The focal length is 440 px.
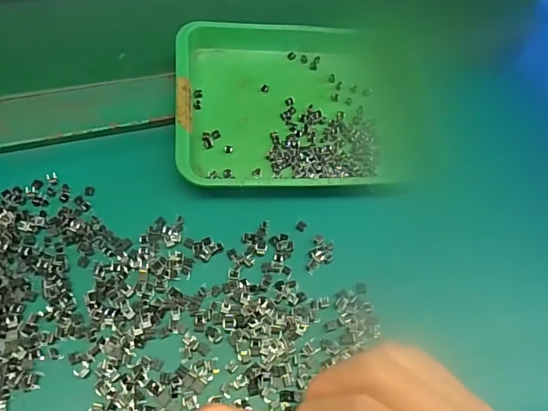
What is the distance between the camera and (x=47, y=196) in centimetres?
31.7

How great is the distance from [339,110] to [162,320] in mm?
232

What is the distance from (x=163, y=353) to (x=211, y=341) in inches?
1.20

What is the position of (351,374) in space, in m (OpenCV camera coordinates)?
(0.032, 0.070, 0.186)

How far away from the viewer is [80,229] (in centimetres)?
30.4

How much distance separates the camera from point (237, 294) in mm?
295

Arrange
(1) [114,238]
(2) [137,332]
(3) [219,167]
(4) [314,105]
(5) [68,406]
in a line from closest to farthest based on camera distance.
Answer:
(5) [68,406]
(2) [137,332]
(1) [114,238]
(3) [219,167]
(4) [314,105]

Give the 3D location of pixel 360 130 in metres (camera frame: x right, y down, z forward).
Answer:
(0.074, -0.064, 0.385)

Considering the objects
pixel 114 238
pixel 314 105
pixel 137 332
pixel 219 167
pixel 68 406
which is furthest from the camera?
pixel 314 105

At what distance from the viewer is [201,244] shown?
0.313 meters

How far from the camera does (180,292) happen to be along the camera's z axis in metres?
0.291

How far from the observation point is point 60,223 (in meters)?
0.304

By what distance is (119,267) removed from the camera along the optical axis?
293 millimetres

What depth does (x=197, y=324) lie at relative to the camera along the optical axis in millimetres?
282

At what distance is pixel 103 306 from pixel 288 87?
0.786ft

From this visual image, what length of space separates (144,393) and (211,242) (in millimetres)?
107

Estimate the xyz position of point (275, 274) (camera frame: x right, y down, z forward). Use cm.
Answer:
(0.1, 4.8, 30.9)

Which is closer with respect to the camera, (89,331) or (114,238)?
(89,331)

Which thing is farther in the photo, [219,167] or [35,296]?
[219,167]

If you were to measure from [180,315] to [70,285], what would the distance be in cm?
7.5

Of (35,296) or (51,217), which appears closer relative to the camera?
(35,296)

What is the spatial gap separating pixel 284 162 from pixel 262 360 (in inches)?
6.13

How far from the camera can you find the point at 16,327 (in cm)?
26.3
